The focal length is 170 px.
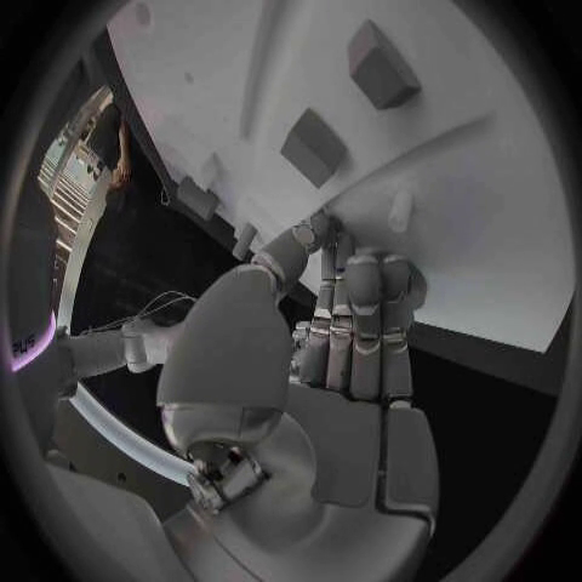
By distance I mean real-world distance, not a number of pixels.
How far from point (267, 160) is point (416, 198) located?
90mm

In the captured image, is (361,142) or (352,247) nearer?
(361,142)

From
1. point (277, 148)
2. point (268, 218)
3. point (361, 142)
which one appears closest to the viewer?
point (361, 142)

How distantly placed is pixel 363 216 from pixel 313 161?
0.178ft

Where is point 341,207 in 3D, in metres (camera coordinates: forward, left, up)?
(0.099, -0.031, 0.043)

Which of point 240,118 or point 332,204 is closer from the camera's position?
point 240,118

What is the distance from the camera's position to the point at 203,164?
12.0cm

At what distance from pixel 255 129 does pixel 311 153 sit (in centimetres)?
5.4

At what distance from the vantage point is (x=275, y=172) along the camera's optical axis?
0.102m

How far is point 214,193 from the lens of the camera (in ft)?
0.646

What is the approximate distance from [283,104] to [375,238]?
86mm

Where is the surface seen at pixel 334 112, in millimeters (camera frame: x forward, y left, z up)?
(48, -15, 54)

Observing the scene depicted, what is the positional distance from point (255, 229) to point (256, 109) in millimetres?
124

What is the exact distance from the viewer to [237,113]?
6.7 cm

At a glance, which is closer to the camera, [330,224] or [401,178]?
[401,178]

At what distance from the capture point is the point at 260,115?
0.069 m

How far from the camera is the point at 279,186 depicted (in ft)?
0.369

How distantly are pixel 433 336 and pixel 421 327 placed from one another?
0.022 m

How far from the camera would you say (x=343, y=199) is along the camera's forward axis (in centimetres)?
9.1

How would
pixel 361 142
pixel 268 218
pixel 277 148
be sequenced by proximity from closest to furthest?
pixel 361 142 → pixel 277 148 → pixel 268 218

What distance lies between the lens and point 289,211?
132mm

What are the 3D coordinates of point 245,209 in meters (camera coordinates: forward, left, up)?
(0.171, 0.054, 0.073)

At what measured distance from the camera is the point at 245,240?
182 millimetres
